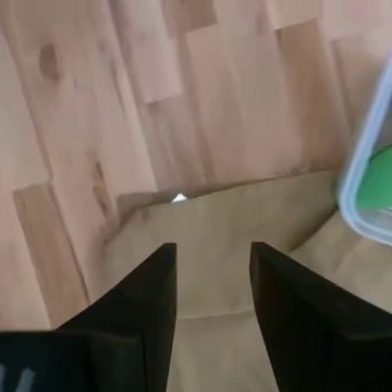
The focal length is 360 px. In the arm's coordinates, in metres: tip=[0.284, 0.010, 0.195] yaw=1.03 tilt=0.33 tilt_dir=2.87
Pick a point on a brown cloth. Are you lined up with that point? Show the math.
Brown cloth: at (232, 240)
Where the gripper would land: (217, 207)
Error right in the image ≈ 0.013 m
Error up in the image ≈ -0.028 m
Image right, in the arm's axes = (cos(yaw), sin(yaw)) = (cos(1.03), sin(1.03)) = (0.515, 0.857)
Image up, in the arm's axes = (-sin(yaw), cos(yaw)) = (-0.857, 0.515)
Move = error right · image right + error up · image up = 0.013 · (0.515, 0.857) + (-0.028) · (-0.857, 0.515) = (0.031, -0.003) m
New position = tip + move = (0.284, 0.010) + (0.031, -0.003) = (0.315, 0.007) m
Length of the move = √(0.031² + (-0.003)²) = 0.031 m
Lined up (within 0.02 m)? 0.031 ≥ 0.02, so no
